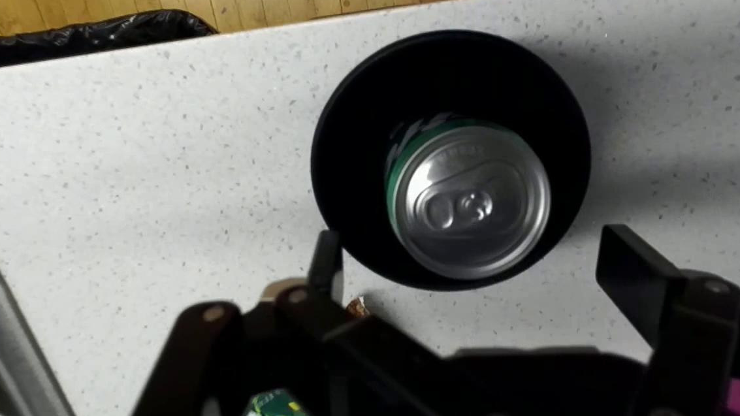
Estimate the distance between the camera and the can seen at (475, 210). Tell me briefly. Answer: Approximately 0.171 metres.
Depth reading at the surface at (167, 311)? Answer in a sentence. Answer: The depth is 0.336 metres.
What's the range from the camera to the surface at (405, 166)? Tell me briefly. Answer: About 0.173 metres.
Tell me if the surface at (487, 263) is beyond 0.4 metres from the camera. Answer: No.
